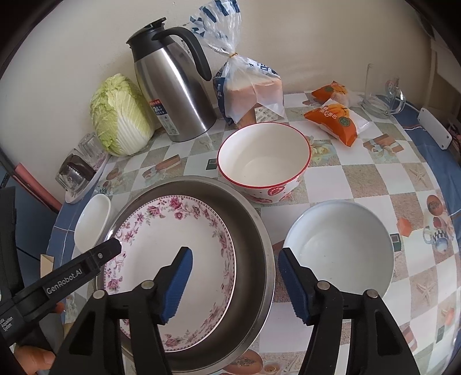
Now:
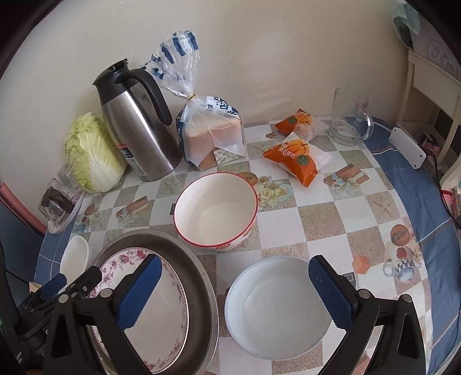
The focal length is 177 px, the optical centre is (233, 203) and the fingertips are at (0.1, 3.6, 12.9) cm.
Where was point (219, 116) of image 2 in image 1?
[261, 74]
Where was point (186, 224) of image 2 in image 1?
[231, 170]
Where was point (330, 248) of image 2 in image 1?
[376, 206]
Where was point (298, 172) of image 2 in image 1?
[340, 133]
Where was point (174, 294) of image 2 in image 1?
[214, 247]
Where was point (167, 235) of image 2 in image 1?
[208, 180]
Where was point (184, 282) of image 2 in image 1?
[230, 231]
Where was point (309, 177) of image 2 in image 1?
[351, 138]
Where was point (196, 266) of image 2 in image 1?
[246, 209]
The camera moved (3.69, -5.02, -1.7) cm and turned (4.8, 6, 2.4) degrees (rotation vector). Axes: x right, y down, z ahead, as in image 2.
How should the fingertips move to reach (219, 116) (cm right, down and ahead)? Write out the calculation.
In image 1: (261, 74)
Lens distortion: too large to triangulate
Depth by eye: about 27.9 cm
Right of the camera: about -2.5 cm
Down from the camera: about -15.0 cm
From the fingertips = (right, down, depth) - fingertips = (-2.5, -15.0, 27.9) - (0.1, 3.6, 12.9) = (-2.6, -18.6, 15.0) cm
If I closed now, would that point be between the fingertips? no
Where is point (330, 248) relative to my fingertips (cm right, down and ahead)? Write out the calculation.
In image 1: (376, 206)
Lens distortion: too large to triangulate
Depth by eye: about 22.0 cm
Right of the camera: about 13.8 cm
Down from the camera: about 6.4 cm
From the fingertips = (right, down, depth) - fingertips = (13.8, 6.4, 22.0) - (0.1, 3.6, 12.9) = (13.7, 2.8, 9.1) cm
If I closed now, would that point be between the fingertips? no
